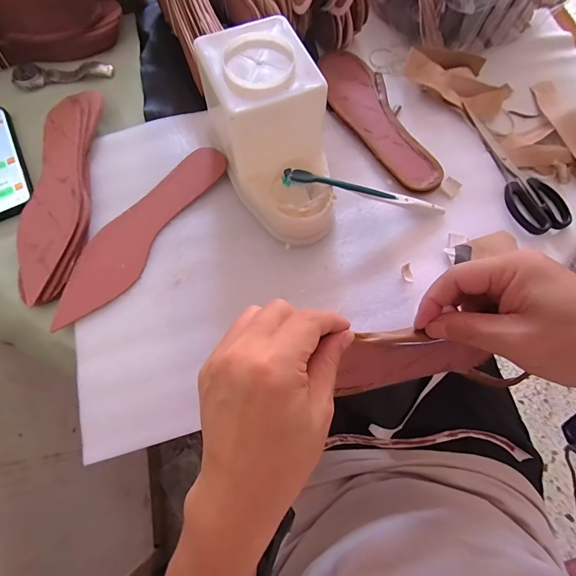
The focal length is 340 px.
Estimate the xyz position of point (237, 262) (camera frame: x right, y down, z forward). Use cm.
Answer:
(-5.3, -2.7, 36.1)

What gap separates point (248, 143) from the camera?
0.317m

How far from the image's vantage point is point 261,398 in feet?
0.607

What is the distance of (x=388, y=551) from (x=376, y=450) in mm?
151

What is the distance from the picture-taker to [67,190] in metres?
0.394

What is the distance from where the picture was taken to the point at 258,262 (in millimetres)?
363

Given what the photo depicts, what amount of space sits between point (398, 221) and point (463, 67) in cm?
27.3

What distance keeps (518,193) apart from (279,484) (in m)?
0.408

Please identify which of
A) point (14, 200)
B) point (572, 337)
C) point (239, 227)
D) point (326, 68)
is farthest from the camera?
point (326, 68)

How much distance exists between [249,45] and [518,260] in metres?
0.299

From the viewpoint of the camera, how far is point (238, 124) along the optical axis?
0.989 feet

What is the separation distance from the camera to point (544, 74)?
481mm

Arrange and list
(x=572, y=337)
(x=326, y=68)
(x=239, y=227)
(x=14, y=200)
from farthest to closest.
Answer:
(x=326, y=68) > (x=14, y=200) > (x=239, y=227) > (x=572, y=337)

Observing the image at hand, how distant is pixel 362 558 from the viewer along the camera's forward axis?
0.299 meters

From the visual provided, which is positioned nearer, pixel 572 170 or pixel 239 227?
pixel 239 227

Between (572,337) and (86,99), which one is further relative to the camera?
(86,99)

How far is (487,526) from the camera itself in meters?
0.379

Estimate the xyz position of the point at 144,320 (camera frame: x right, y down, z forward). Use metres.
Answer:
(-0.147, 0.033, 0.348)

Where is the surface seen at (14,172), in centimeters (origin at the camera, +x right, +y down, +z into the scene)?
(-33.9, -14.3, 42.2)

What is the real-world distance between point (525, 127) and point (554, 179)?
0.086 meters

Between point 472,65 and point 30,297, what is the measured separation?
621 millimetres

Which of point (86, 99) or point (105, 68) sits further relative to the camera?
point (105, 68)

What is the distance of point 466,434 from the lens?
1.519 ft
